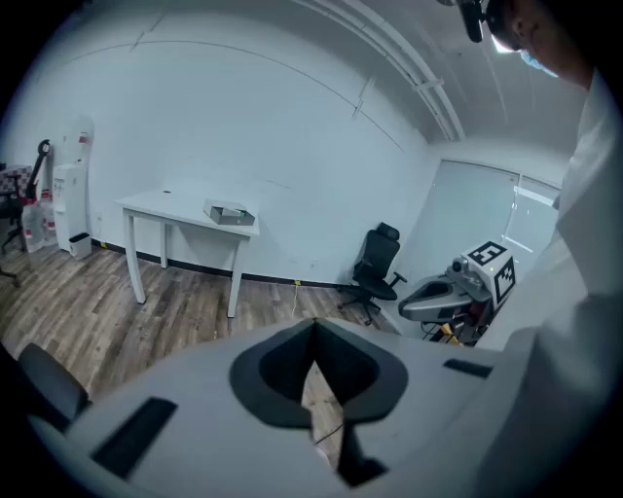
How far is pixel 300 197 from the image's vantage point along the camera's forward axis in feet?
4.256

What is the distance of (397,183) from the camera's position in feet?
5.284

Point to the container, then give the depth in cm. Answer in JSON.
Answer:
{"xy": [231, 215], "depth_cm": 73.2}

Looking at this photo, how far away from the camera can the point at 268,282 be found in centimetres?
153.5

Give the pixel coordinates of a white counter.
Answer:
[166, 207]

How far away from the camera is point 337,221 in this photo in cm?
154.2

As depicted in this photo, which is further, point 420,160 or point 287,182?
point 420,160

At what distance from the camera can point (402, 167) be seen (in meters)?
1.539

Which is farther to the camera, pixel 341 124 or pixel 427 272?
pixel 427 272

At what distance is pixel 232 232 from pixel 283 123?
1003 millimetres

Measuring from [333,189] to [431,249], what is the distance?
1339mm

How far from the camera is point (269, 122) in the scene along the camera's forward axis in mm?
928

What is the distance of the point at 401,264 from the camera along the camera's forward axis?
1.767m

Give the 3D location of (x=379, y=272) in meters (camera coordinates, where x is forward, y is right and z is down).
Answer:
(1.758, 0.853, 0.309)

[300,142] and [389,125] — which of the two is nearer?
[300,142]

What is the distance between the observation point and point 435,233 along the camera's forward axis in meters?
1.430

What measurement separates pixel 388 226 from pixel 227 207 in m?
1.769

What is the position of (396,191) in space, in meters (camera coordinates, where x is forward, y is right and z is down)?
(1.655, 1.082, -0.738)

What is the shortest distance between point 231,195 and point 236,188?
0.069 meters
